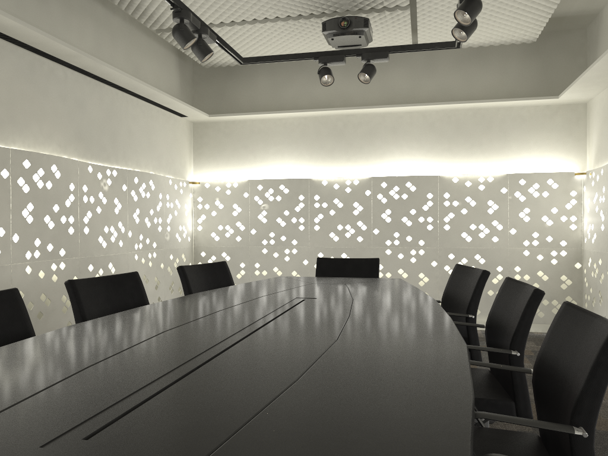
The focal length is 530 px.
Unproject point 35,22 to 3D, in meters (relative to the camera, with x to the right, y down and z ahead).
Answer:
(-1.65, -1.26, 3.22)

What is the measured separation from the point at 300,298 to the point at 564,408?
122 centimetres

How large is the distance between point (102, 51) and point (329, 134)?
2.16m

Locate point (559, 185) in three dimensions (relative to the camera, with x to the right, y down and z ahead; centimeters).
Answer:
(219, -36, 450)

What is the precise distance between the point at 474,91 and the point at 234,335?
4.02 m

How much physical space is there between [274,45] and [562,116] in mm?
2601

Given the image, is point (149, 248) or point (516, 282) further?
point (149, 248)

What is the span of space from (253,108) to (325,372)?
175 inches

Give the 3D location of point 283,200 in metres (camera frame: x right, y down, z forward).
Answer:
(-0.20, -0.26, 5.06)

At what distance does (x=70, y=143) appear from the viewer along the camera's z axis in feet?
11.6

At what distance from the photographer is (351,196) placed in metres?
4.92

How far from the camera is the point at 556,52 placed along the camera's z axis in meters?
4.64

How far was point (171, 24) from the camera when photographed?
13.2ft

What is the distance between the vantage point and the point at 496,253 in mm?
4625

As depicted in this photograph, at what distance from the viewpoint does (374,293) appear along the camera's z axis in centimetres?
242

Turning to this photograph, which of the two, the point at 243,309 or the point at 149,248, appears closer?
the point at 243,309

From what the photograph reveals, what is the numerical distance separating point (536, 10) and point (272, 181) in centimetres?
260

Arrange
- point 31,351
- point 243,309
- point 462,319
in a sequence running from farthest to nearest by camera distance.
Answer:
1. point 462,319
2. point 243,309
3. point 31,351

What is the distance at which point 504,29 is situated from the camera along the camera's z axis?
4125 millimetres

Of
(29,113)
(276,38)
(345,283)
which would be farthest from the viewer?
(276,38)

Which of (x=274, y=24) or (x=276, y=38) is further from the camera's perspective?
(x=276, y=38)

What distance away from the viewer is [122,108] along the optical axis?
13.6 ft

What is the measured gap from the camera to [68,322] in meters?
3.52
